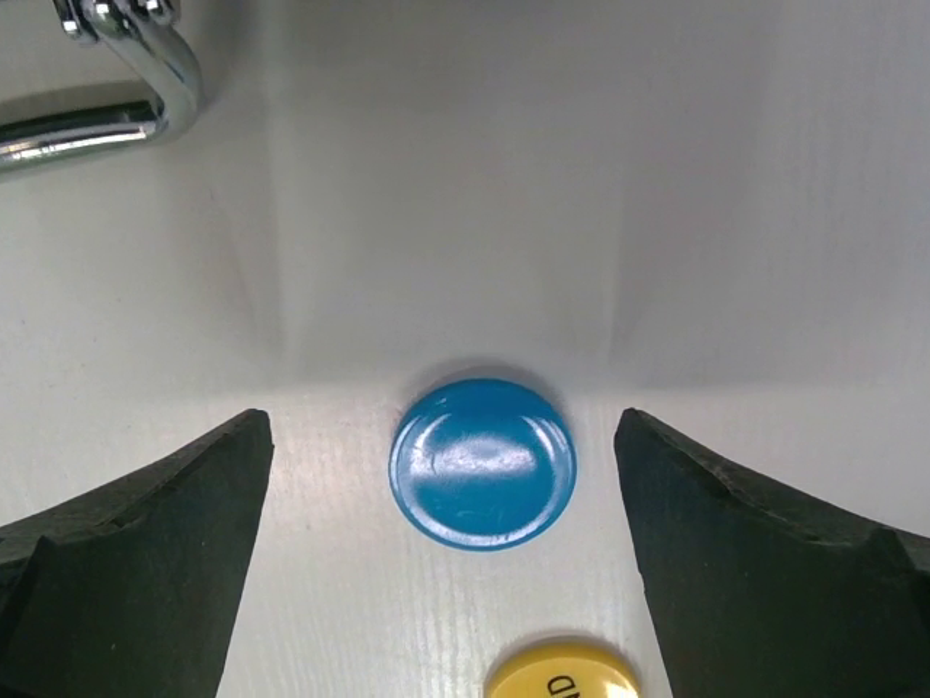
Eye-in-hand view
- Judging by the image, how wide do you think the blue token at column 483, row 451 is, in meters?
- Approx. 0.049 m.
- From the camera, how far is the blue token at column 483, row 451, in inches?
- Approx. 6.5 in.
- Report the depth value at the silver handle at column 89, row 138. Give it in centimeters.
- Approx. 13.9 cm.
